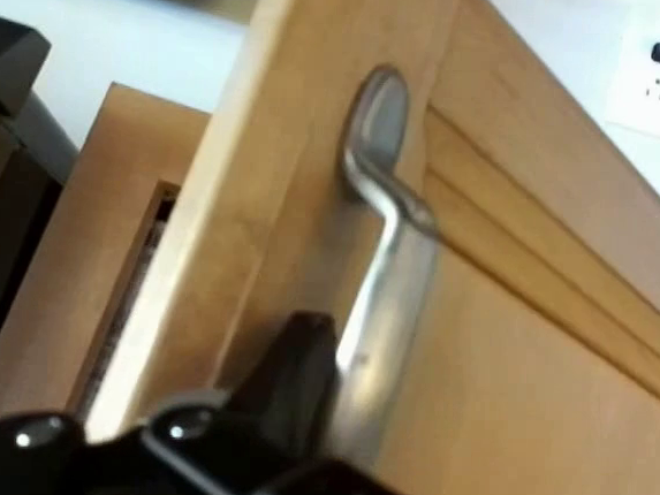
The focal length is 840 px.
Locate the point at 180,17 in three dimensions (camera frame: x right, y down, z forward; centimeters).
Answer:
(-13.8, -21.2, 79.3)

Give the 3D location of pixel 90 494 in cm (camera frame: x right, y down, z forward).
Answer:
(-3.0, 3.1, 10.6)

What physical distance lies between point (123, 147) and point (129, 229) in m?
0.043

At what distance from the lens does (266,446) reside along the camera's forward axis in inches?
4.26

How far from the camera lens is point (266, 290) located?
153 millimetres

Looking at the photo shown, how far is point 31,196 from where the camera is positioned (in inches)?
15.71

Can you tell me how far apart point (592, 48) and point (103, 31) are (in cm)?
44.9

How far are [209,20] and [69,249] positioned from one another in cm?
43.3

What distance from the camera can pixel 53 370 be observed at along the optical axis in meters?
0.398

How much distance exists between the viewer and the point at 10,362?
40.0cm

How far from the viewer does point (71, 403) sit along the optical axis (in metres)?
0.396

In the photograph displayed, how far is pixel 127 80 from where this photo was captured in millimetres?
786

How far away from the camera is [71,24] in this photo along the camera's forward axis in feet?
2.613

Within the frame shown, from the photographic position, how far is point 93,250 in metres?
0.413

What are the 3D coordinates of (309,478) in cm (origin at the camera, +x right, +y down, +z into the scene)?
(-0.2, 2.6, 9.4)
